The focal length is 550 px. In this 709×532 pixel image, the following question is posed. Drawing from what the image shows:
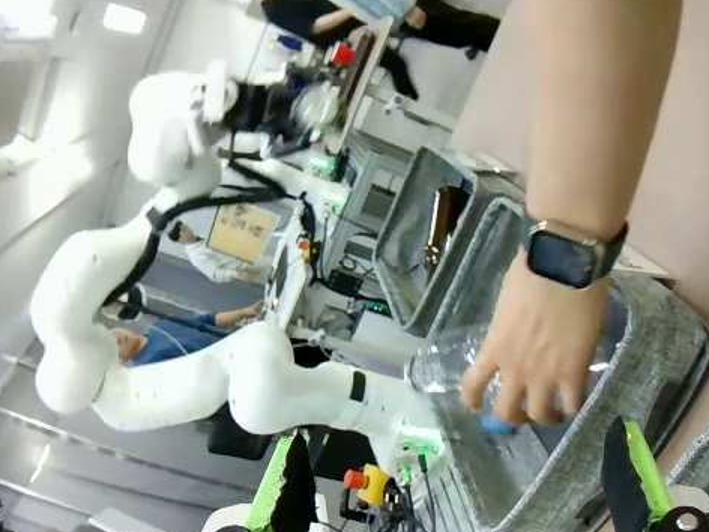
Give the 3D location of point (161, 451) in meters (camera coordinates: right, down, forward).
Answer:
(-1.275, 1.220, 3.329)

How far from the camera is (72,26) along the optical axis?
291.8 cm

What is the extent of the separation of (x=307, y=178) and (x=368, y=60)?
0.537m

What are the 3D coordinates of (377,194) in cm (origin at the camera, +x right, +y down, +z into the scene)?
(9.9, -30.2, 230.3)

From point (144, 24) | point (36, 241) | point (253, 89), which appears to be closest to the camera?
point (253, 89)

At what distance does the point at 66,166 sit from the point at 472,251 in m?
3.974

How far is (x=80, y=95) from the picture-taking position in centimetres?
348.7

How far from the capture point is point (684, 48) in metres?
0.432

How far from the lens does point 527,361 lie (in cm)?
33.4

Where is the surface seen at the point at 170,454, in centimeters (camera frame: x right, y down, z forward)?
(-121.6, 124.1, 334.1)

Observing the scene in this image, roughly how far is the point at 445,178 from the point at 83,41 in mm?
3345

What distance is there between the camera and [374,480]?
3.377 feet

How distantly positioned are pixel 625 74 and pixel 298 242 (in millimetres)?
2263

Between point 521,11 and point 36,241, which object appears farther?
point 36,241

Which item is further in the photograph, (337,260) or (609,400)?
(337,260)

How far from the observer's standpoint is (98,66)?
3632 mm

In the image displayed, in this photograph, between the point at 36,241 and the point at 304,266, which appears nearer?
the point at 304,266

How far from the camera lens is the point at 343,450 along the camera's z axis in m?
1.990

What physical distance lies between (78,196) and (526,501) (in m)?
4.633

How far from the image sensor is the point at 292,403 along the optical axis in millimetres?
870

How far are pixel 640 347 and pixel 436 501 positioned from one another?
66.3cm

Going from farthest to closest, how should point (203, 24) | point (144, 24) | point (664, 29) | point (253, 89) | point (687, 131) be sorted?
point (203, 24) > point (144, 24) > point (253, 89) > point (687, 131) > point (664, 29)

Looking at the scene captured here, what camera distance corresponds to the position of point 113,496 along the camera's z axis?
2916 millimetres
